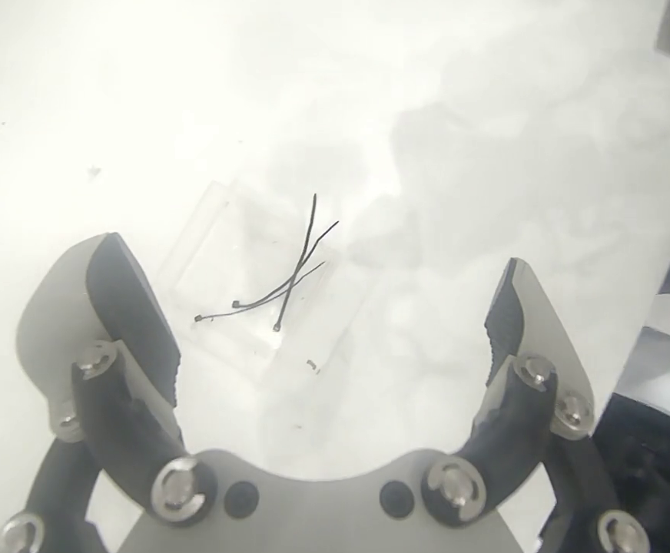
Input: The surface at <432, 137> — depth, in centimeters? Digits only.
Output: 26.7
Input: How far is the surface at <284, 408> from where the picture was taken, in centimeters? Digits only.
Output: 26.6
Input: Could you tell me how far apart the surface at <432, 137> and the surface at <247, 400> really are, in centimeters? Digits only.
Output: 23.4
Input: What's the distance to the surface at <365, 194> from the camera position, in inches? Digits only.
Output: 10.4
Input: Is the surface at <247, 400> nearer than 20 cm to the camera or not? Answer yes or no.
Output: No
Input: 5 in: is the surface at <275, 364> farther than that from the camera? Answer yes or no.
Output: Yes
